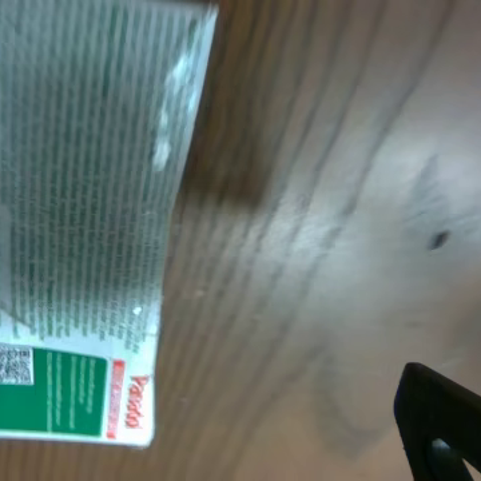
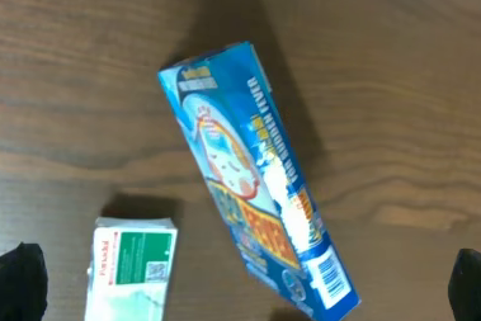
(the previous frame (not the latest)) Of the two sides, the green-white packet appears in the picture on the left.
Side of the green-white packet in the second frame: left.
